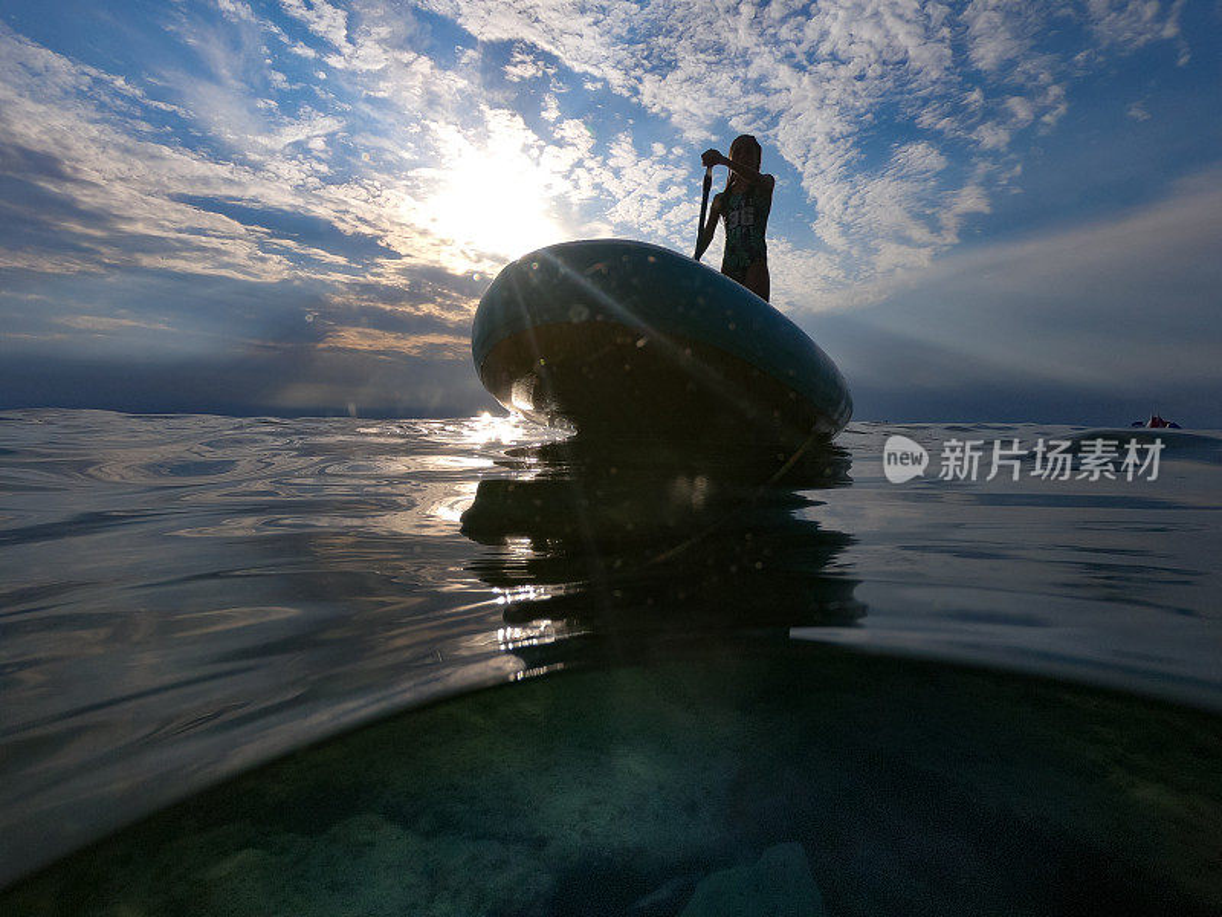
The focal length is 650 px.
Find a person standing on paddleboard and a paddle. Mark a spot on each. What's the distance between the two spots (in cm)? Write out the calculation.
Person standing on paddleboard: at (741, 214), depth ≈ 387.9 cm
Paddle: at (703, 207), depth ≈ 395.8 cm
Offset in the image plane ≈ 23.1 cm
Depth offset = 395.8 − 387.9 = 7.9 cm
Total distance = √(offset in the image plane² + depth offset²) = √(23.1² + 7.9²) = 24.4 cm
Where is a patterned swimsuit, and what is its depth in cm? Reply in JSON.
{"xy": [744, 230], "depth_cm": 388.3}
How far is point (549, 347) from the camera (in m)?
2.591
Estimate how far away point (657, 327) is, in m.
2.452
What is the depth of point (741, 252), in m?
3.927
